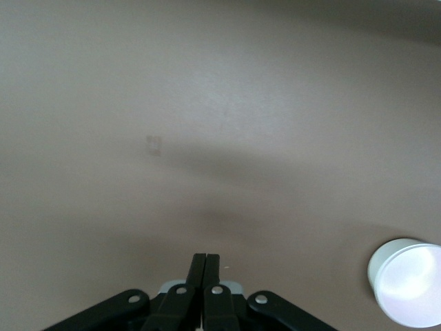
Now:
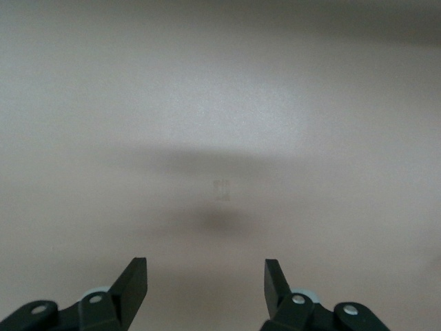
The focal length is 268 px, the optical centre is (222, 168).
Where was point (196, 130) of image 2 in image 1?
[134, 85]
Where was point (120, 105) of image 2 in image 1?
[66, 53]
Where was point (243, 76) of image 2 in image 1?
[181, 39]
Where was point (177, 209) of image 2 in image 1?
[110, 158]
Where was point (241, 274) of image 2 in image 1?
[164, 226]
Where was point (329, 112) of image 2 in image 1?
[259, 82]
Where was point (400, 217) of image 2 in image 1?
[316, 192]
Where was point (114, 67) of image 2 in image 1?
[62, 15]
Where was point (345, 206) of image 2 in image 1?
[266, 175]
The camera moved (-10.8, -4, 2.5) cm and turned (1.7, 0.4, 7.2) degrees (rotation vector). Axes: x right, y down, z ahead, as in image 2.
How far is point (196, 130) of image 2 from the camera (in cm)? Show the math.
In image 1: (134, 85)
Lens distortion: small
With the camera's turn undone = (134, 85) rotated by (-1.7, -0.4, -7.2) degrees = (123, 105)
Disparity in x = 123 − 196 = -73 px
Pixels from centre = 123 − 222 = -99 px
Depth = (focal length × move right − pixels from centre × move ahead) / disparity = (268 × (-10.8) − (-99) × 2.5) / (-73) = (-2894.4 − (-247.5)) / (-73) = -2646.9 / (-73) = 36.3 cm
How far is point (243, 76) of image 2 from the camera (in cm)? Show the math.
In image 1: (181, 39)
Lens distortion: small
With the camera's turn undone = (181, 39) rotated by (-1.7, -0.4, -7.2) degrees = (164, 55)
Disparity in x = 164 − 243 = -79 px
Pixels from centre = 164 − 222 = -58 px
Depth = (focal length × move right − pixels from centre × move ahead) / disparity = (268 × (-10.8) − (-58) × 2.5) / (-79) = (-2894.4 − (-145)) / (-79) = -2749.4 / (-79) = 34.8 cm
